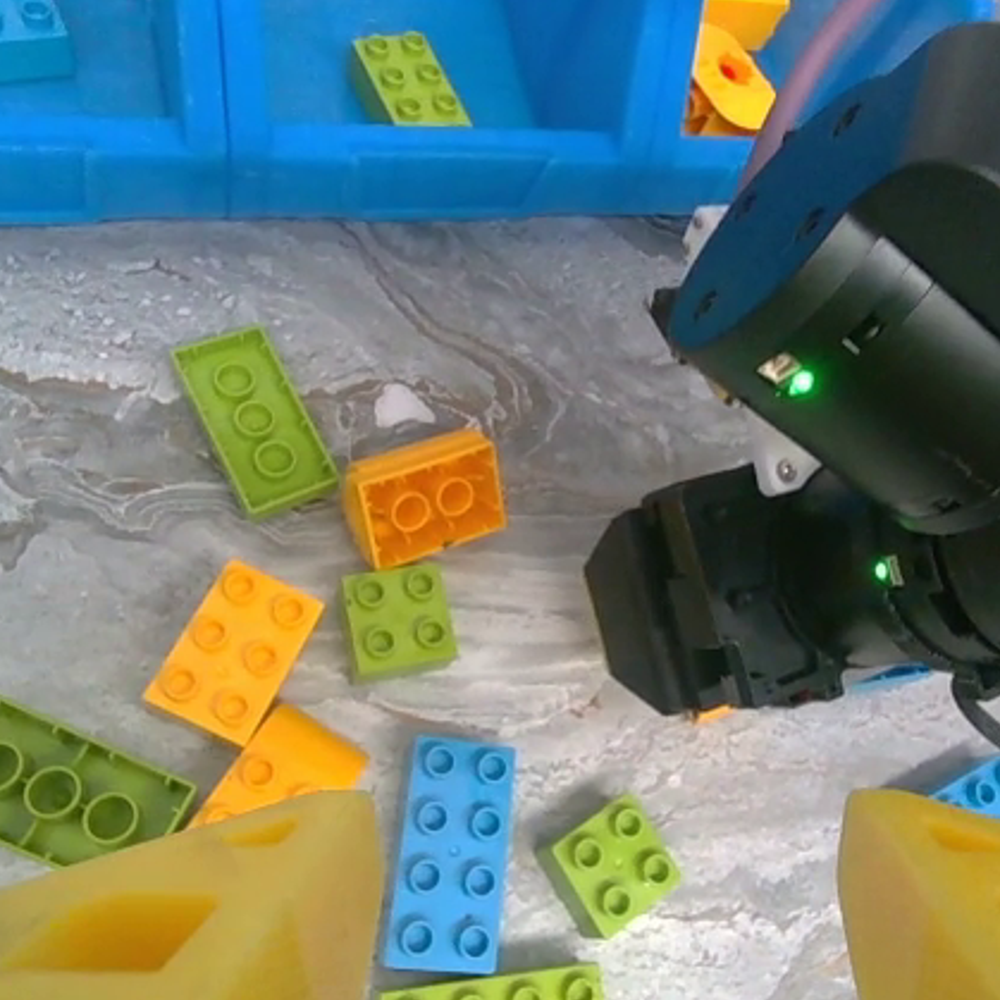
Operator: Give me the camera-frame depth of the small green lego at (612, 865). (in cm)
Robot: Looks like 28.6 centimetres.
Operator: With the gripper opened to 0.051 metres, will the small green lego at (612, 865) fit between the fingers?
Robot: Yes
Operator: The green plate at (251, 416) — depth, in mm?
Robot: Estimated at 314 millimetres.
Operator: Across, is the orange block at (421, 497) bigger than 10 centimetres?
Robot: No
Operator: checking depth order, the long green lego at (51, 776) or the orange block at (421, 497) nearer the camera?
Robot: It looks like the long green lego is nearer.
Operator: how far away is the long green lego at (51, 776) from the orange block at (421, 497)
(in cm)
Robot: Best guess: 12.8 centimetres.
